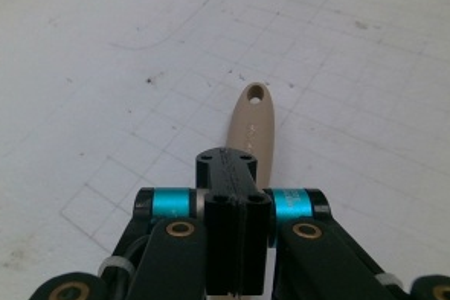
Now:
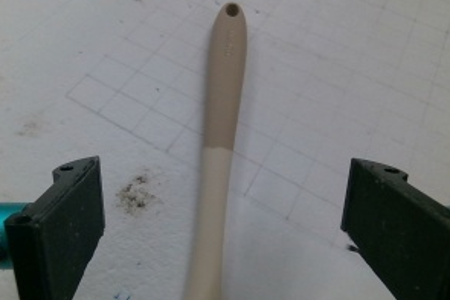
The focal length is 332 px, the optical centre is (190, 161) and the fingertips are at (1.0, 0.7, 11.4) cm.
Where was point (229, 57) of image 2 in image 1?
[251, 156]
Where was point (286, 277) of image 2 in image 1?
out of view
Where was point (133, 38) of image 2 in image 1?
[141, 133]
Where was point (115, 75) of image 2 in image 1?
[116, 183]
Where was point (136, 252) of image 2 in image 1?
out of view
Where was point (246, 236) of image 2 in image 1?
out of view
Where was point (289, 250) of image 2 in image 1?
out of view
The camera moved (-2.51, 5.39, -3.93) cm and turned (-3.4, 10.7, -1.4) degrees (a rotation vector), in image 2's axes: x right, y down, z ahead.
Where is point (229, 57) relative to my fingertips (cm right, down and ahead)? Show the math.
Match in image 1: (251, 156)
Lens distortion: small
With the camera's turn undone = (251, 156) rotated by (3.4, -10.7, 1.4) degrees = (189, 137)
Parallax in y = 137 − 57 = 80 px
Pixels from centre = 137 − 161 = -24 px
Depth = (focal length × move down − pixels from centre × move ahead) / parallax = (332 × 5.39 − (-24) × (-3.93)) / 80 = (1789.48 − 94.32) / 80 = 1695.16 / 80 = 21.2 cm
Right of the camera = (x − centre x) × depth / focal length = (229 − 190) × 21.2 / 332 = 2.5 cm
Down from the camera = (y − centre y) × depth / focal length = (57 − 161) × 21.2 / 332 = -6.6 cm
From the fingertips = (right, down, depth) − fingertips = (2.5, -6.6, 21.2) − (1.0, 0.7, 11.4) = (1.5, -7.3, 9.8) cm
Between the fingers? no
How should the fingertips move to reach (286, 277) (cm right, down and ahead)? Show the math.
Match in image 1: out of view, so can't triangulate
Depth by eye ≈ 15.2 cm
Right of the camera = (x − centre x) × depth / focal length = (286 − 190) × 15.2 / 332 = 4.4 cm
Down from the camera = (y − centre y) × depth / focal length = (277 − 161) × 15.2 / 332 = 5.3 cm
From the fingertips = (right, down, depth) − fingertips = (4.4, 5.3, 15.2) − (1.0, 0.7, 11.4) = (3.4, 4.6, 3.8) cm
Between the fingers? no
